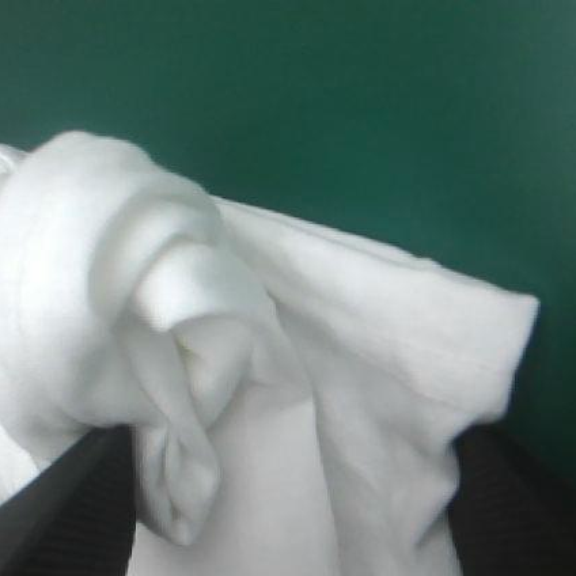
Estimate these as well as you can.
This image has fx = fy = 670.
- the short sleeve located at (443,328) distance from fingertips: 3.9 cm
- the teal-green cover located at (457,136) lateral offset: right: 2.7 cm
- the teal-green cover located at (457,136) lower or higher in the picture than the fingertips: higher
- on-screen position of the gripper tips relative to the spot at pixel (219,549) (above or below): above
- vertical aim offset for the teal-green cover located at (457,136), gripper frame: up: 5.9 cm
